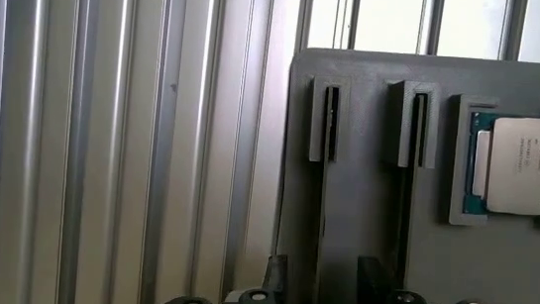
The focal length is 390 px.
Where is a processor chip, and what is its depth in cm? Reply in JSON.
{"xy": [530, 165], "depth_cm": 16.6}
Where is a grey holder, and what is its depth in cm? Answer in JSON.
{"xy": [372, 210], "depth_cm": 18.0}
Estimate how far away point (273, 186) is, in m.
0.19
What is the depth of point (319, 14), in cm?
18.1
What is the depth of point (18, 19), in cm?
18.0
